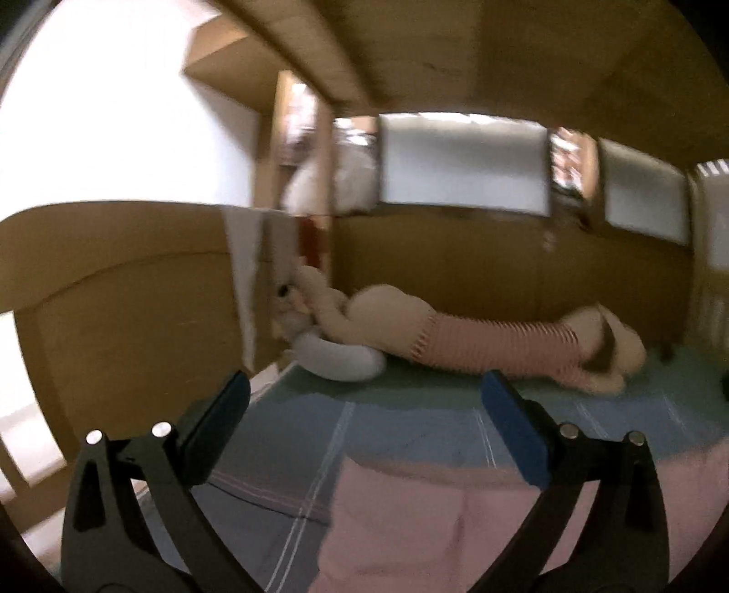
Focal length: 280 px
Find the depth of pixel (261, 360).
Approx. 694 mm.

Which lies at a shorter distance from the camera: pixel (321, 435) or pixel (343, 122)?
Pixel (321, 435).

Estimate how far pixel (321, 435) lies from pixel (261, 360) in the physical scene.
Approx. 281 mm.

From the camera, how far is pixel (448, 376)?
Approx. 776 mm.

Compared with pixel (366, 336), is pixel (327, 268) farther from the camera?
Yes.

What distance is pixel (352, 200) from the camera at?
Approx. 1062 mm.

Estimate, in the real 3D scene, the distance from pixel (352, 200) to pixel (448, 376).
Approx. 731 mm.

